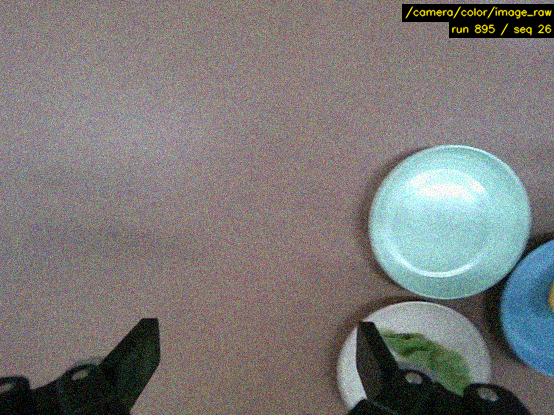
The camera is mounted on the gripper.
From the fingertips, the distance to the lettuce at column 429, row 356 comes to 387 mm.
